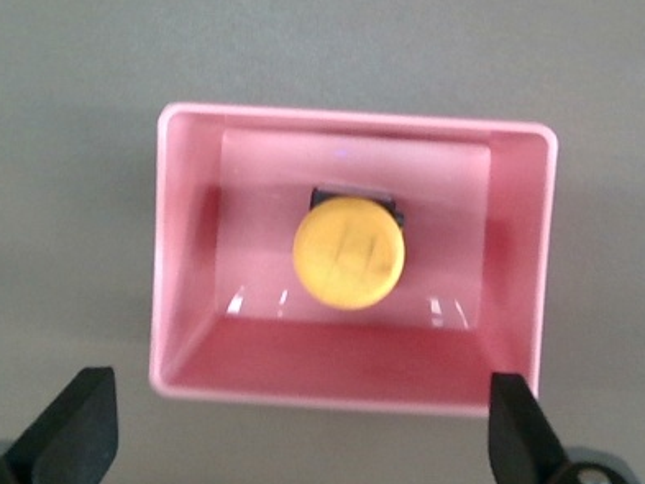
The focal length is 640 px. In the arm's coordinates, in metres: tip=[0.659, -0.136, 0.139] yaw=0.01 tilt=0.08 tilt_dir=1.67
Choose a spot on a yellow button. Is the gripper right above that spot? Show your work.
Yellow button: pixel (348, 251)
Where the gripper would land: (327, 272)
Error right in the picture ≈ 0.010 m
Error up in the picture ≈ 0.025 m
Picture right, in the arm's axes = (cos(yaw), sin(yaw)) = (cos(0.01), sin(0.01)) = (1.000, 0.010)
Picture up, in the arm's axes = (-sin(yaw), cos(yaw)) = (-0.010, 1.000)
Move = error right · picture right + error up · picture up = 0.010 · (1.000, 0.010) + 0.025 · (-0.010, 1.000) = (0.010, 0.025) m
Target = tip + move = (0.659, -0.136) + (0.010, 0.025) = (0.669, -0.111) m
Distance to move = √(0.010² + 0.025²) = 0.027 m
Lined up (within 0.02 m)? 0.027 ≥ 0.02, so no
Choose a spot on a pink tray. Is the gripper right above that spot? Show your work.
Pink tray: pixel (242, 333)
Where the gripper would land: (327, 272)
Error right in the picture ≈ -0.038 m
Error up in the picture ≈ -0.024 m
Picture right, in the arm's axes = (cos(yaw), sin(yaw)) = (cos(0.01), sin(0.01)) = (1.000, 0.010)
Picture up, in the arm's axes = (-sin(yaw), cos(yaw)) = (-0.010, 1.000)
Move = error right · picture right + error up · picture up = -0.038 · (1.000, 0.010) + (-0.024) · (-0.010, 1.000) = (-0.038, -0.024) m
Target = tip + move = (0.659, -0.136) + (-0.038, -0.024) = (0.621, -0.160) m
Distance to move = √((-0.038)² + (-0.024)²) = 0.045 m
Lined up (within 0.02 m)? 0.045 ≥ 0.02, so no
